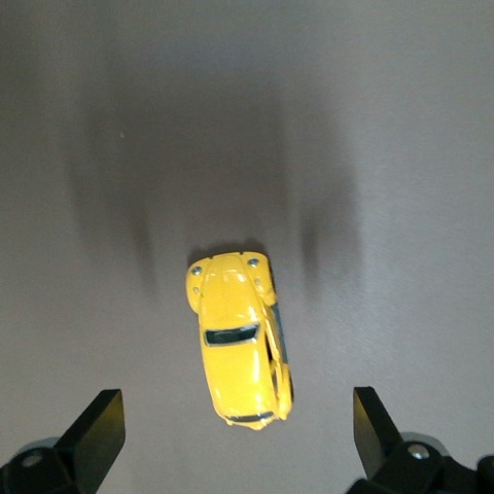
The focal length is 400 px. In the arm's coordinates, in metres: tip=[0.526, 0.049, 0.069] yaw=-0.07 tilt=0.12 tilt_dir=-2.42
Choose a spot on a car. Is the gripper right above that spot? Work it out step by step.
Car: pixel (230, 285)
Going straight down, the gripper lands at: (248, 358)
Error right in the picture ≈ -0.009 m
Error up in the picture ≈ 0.034 m
Picture right, in the arm's axes = (cos(yaw), sin(yaw)) = (cos(-0.07), sin(-0.07)) = (0.998, -0.070)
Picture up, in the arm's axes = (-sin(yaw), cos(yaw)) = (0.070, 0.998)
Move = error right × picture right + error up × picture up = -0.009 × (0.998, -0.070) + 0.034 × (0.070, 0.998) = (-0.007, 0.035) m
New position = tip + move = (0.526, 0.049) + (-0.007, 0.035) = (0.519, 0.084) m
Distance to move = √((-0.007)² + 0.035²) = 0.036 m
Lined up (within 0.02 m)? 0.036 ≥ 0.02, so no
